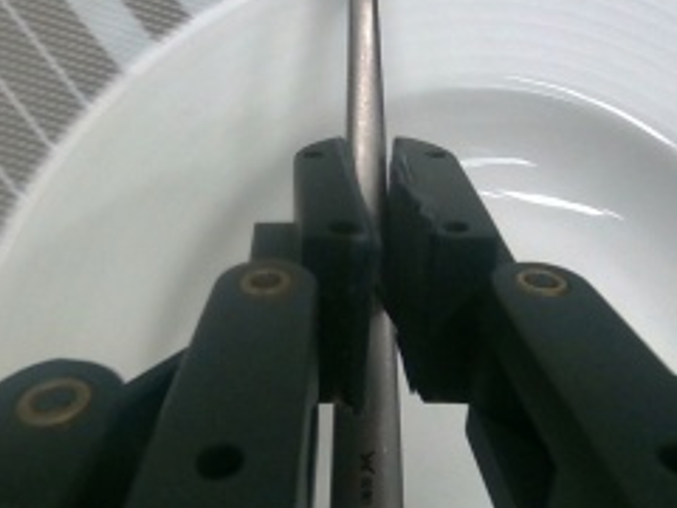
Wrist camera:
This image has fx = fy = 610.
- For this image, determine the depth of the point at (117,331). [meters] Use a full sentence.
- Relative to the camera, the point at (117,331) sits at a depth of 0.116 meters.
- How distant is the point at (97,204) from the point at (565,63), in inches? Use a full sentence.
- The actual distance between the point at (565,63) and the point at (97,204) is close to 4.1 inches.
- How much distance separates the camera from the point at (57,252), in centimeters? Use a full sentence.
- The estimated depth of the point at (57,252) from the camera is 10.8 centimeters.
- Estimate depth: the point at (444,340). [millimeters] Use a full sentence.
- From the viewpoint of this photo, the point at (444,340) is 85 millimeters away.
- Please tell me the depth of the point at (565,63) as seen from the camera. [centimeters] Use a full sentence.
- The camera sees the point at (565,63) at a depth of 13.8 centimeters.
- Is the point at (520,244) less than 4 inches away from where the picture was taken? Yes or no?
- no
